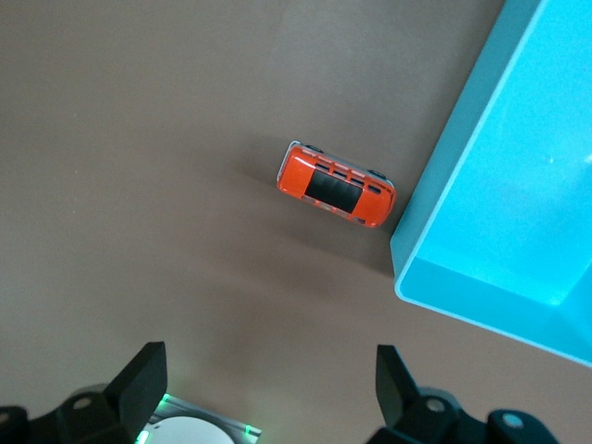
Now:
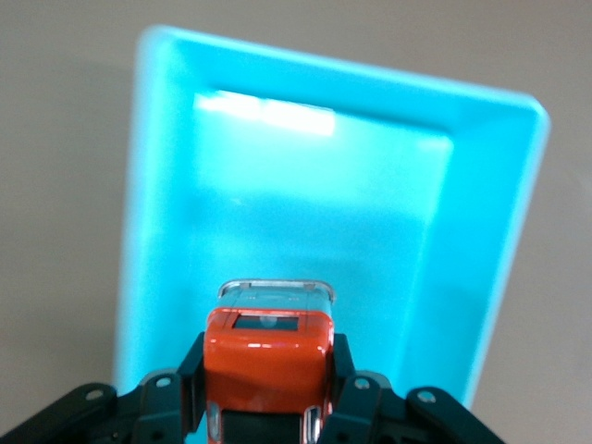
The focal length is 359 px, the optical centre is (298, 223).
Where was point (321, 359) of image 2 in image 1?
moved
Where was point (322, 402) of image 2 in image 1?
moved
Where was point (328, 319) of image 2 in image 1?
moved
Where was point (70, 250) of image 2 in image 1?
[356, 91]
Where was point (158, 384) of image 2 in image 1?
on the gripper
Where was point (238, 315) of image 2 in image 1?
moved
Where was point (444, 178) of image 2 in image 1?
out of view
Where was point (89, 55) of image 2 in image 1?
out of view
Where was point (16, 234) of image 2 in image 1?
[315, 67]
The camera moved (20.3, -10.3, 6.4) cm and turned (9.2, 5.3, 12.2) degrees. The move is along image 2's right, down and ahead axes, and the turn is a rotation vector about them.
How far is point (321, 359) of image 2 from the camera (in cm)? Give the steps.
Match in image 1: it moved, so can't triangulate
Estimated depth ≈ 12.2 cm
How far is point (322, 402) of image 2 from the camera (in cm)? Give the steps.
Match in image 1: it moved, so can't triangulate
Estimated depth ≈ 12.6 cm
